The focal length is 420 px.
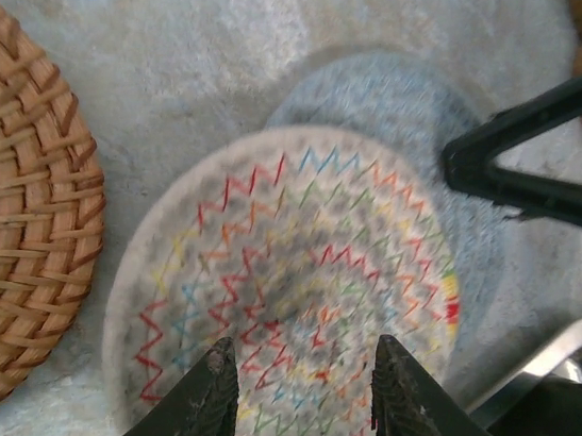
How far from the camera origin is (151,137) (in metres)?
0.10

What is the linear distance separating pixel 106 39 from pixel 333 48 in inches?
2.48

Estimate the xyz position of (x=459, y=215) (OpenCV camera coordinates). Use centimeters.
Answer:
(6.3, -0.1, 15.4)

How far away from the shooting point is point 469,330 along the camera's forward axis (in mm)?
160

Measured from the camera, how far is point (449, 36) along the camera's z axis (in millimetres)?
144

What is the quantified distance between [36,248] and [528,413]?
0.18 metres

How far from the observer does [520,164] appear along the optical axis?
0.17 m

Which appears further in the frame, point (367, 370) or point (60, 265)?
point (367, 370)

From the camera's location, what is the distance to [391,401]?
0.253 feet

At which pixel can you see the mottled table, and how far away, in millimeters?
(227,54), 112 millimeters

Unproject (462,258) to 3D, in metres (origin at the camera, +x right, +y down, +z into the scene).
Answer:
(0.065, 0.015, 0.156)

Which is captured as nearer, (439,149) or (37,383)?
(37,383)

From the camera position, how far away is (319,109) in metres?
0.12

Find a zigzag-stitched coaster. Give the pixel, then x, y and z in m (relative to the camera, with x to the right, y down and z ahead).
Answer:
(301,267), at (0.003, 0.013, 0.108)

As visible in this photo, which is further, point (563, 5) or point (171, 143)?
point (563, 5)

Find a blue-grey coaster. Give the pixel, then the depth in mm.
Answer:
(408, 107), 136 mm

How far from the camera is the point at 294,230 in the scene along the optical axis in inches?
4.18

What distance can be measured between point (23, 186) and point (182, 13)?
2.24 inches

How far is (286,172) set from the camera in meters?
0.10

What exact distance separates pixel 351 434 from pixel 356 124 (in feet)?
0.29
